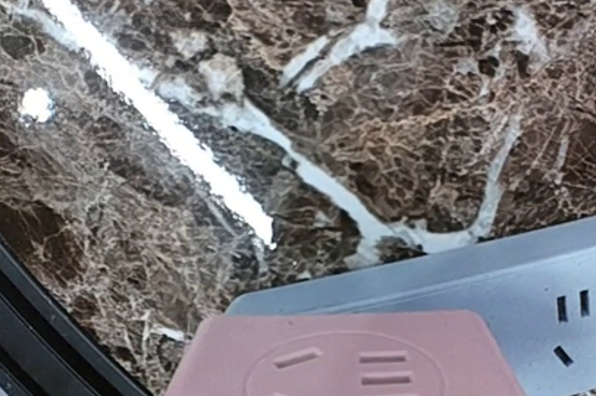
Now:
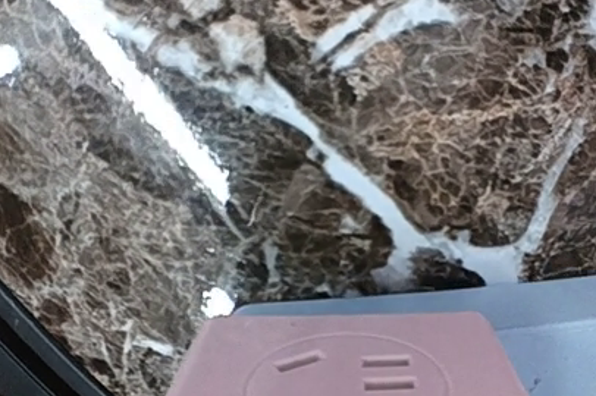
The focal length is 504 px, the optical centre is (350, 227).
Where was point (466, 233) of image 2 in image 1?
[422, 222]
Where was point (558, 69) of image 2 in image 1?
[490, 74]
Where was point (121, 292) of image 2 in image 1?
[139, 286]
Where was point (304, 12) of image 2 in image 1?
[271, 47]
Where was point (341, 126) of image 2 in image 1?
[308, 138]
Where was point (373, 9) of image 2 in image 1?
[326, 39]
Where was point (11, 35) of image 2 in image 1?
[42, 79]
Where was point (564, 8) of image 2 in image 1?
[491, 20]
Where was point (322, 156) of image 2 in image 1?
[294, 163]
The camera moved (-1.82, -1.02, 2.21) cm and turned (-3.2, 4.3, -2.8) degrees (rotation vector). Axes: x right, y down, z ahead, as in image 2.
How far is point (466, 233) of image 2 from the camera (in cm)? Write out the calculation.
Same point in image 1: (422, 222)
Lens distortion: small
Without the rotation = (422, 222) rotated by (3.2, -4.3, 2.8) degrees = (385, 197)
Shift in x = 385 - 466 = -81 px
Pixels from centre = 385 - 350 = 35 px
Depth = (focal length × move right - pixels from centre × move ahead) / shift = (504 × (-1.82) - 35 × 2.21) / (-81) = (-917.28 - 77.35) / (-81) = -994.63 / (-81) = 12.3 cm
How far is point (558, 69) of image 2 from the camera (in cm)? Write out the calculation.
Same point in image 1: (490, 74)
Lens distortion: too large to triangulate
Depth by eye ≈ 10.7 cm
